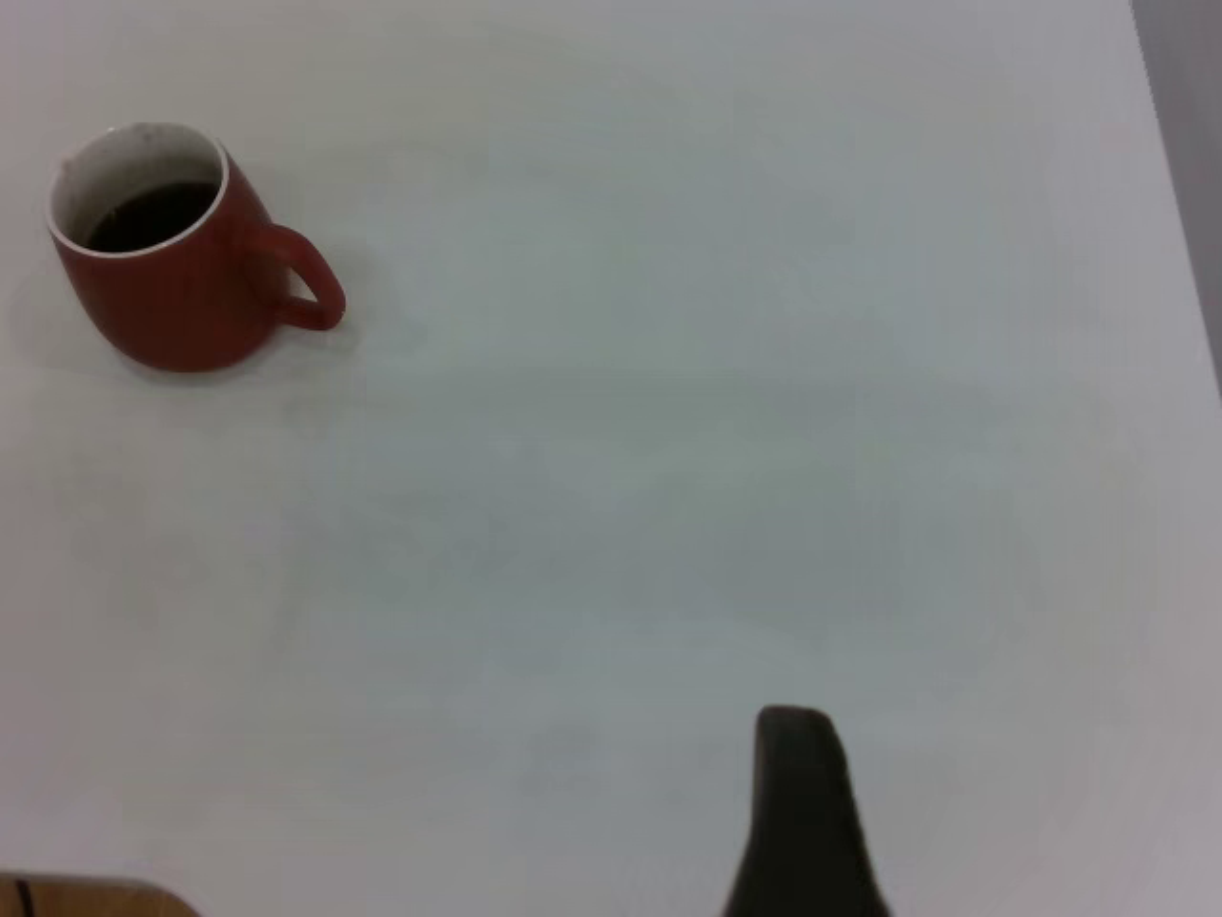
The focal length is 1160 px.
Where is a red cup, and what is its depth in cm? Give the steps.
Pixel: (184, 277)
Opposite edges: (101, 334), (255, 193)
Size in pixels = sqrt((255 - 101)**2 + (334 - 193)**2) = 209 px
Real size ~ 9.7 cm
Depth = focal length * real size / size in pixels = 1160 * 9.7 / 209 = 53.8 cm
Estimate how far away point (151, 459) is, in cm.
54.6
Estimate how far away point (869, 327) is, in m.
0.580
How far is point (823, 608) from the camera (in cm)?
50.6
